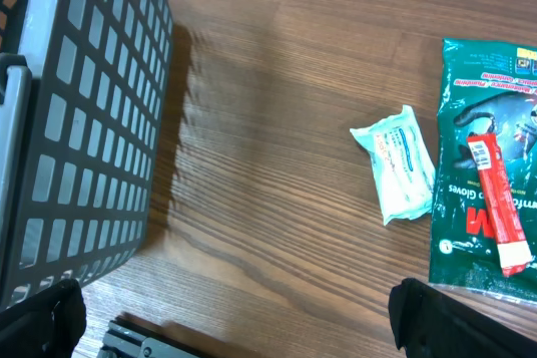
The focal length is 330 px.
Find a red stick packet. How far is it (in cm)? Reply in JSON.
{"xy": [514, 251], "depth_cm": 34.3}
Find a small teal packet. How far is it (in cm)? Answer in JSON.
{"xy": [392, 140], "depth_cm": 36.2}
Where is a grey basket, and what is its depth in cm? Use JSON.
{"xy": [66, 163], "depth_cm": 20.4}
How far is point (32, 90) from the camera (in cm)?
16.6
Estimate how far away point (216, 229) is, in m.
0.408
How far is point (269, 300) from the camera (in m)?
0.388
